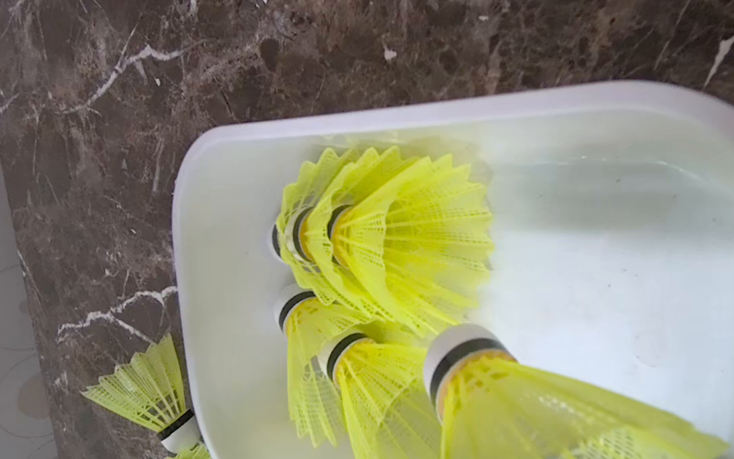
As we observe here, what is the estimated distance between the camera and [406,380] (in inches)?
7.46

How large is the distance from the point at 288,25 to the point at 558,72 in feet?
0.509

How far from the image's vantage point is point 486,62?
185 mm

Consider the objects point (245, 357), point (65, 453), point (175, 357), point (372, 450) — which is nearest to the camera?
point (372, 450)

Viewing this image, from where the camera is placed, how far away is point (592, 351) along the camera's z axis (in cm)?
16.6

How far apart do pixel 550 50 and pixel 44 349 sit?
646mm

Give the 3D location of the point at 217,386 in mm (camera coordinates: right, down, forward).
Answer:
(-74, 77, 251)

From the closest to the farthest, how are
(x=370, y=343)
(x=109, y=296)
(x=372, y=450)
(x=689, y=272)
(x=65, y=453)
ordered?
1. (x=689, y=272)
2. (x=372, y=450)
3. (x=370, y=343)
4. (x=109, y=296)
5. (x=65, y=453)

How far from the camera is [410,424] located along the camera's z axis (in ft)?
0.591

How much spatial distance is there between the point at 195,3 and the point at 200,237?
0.510 feet

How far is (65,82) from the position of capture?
45.4 cm

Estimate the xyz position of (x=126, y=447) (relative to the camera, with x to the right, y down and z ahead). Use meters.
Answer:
(-0.229, 0.200, 0.490)

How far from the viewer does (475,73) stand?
0.620 ft

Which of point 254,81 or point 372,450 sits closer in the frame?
point 372,450

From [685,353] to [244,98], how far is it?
0.263m

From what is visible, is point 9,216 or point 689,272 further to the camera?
point 9,216

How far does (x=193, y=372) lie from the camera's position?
0.799ft

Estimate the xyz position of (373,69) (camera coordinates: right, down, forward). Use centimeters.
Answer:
(0.5, -7.2, 22.5)

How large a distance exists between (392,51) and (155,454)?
16.03 inches

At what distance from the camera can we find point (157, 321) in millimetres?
410

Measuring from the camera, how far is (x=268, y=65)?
0.275m

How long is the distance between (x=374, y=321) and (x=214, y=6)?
0.209 metres

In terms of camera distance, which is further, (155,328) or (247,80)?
(155,328)
